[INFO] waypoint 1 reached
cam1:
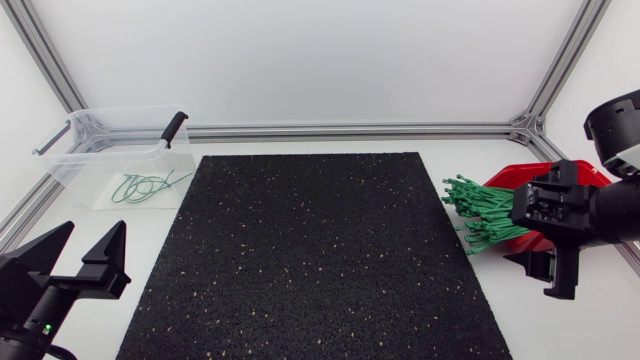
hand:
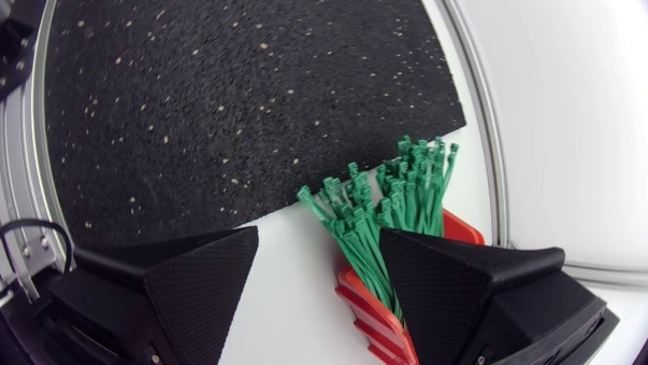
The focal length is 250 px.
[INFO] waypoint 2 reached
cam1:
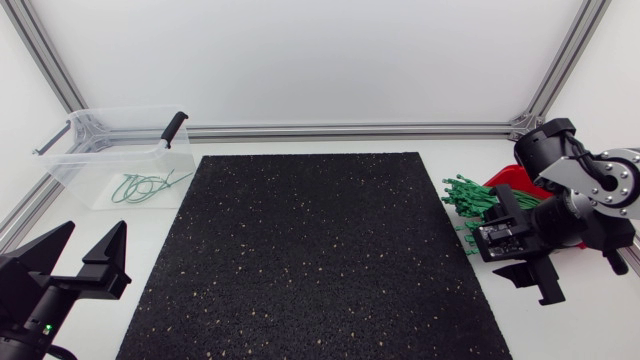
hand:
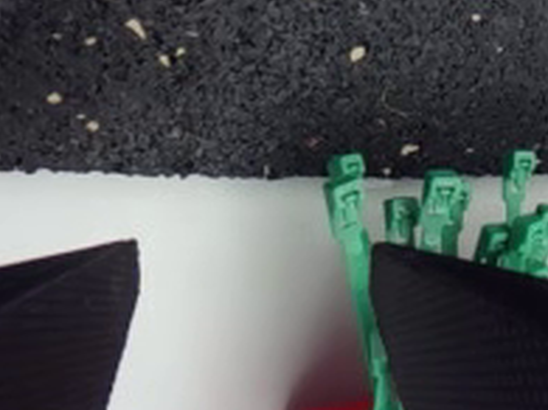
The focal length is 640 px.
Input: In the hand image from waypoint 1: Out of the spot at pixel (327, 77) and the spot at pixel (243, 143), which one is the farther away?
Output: spot at pixel (327, 77)
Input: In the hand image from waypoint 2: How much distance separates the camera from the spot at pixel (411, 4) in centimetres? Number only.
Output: 18.1
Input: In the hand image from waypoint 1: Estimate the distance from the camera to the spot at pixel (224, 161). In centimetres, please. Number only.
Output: 21.4
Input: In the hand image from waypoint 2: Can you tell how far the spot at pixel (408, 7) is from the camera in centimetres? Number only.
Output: 18.1
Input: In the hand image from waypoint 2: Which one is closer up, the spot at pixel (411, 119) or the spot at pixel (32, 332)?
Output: spot at pixel (32, 332)
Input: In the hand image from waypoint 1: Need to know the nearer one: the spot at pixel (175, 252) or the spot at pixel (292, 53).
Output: spot at pixel (175, 252)
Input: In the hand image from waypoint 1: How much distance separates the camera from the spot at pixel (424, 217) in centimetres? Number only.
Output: 22.7
